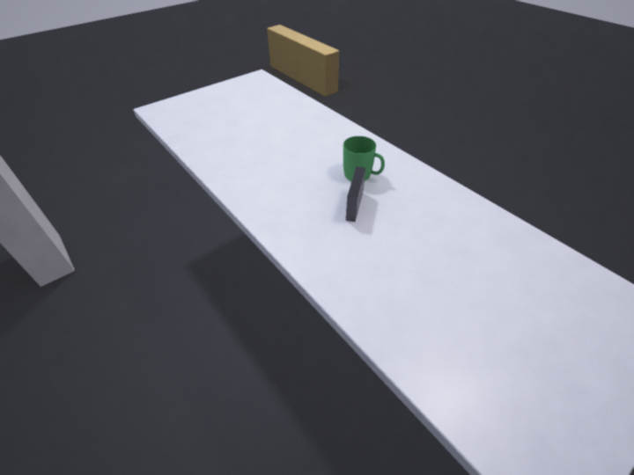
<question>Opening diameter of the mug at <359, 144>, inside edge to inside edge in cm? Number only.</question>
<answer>8</answer>
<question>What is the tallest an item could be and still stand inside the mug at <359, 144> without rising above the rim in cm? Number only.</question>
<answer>9</answer>
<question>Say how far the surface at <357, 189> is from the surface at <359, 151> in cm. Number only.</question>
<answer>20</answer>
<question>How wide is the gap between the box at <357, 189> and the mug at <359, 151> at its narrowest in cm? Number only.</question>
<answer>3</answer>
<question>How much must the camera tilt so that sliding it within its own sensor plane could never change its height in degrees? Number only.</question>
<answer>44</answer>
